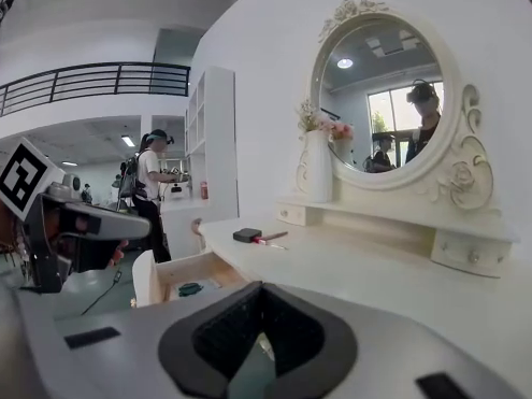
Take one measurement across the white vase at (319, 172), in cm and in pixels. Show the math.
Real size ~ 23.9 cm
Endpoints: (319, 130), (319, 202)
Size in pixels = 202 - 130 = 72 px
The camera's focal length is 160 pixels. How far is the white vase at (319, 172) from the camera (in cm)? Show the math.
Depth = focal length * real size / size in pixels = 160 * 23.9 / 72 = 53.1 cm
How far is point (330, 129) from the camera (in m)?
0.493
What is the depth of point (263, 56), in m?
0.796
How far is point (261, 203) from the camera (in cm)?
103.2
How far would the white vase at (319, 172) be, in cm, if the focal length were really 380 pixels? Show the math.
Depth = focal length * real size / size in pixels = 380 * 23.9 / 72 = 126.1 cm
